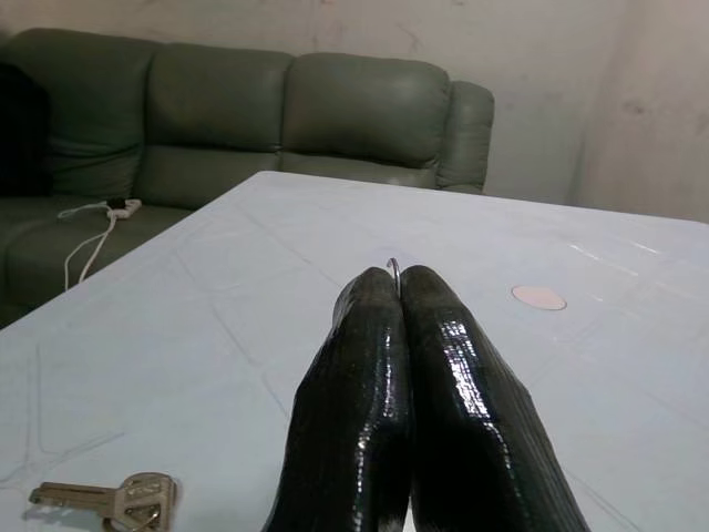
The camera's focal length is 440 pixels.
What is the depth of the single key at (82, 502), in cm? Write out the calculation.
True size ≈ 5.6 cm
Opposite edges: (30, 502), (176, 502)
Size in the image = 176 − 30 = 146 px
Depth = focal length × true size ÷ size in the image = 440 × 5.6 ÷ 146 = 16.9 cm
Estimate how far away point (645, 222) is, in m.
0.794
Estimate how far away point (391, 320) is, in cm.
7.0
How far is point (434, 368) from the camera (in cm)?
6.3
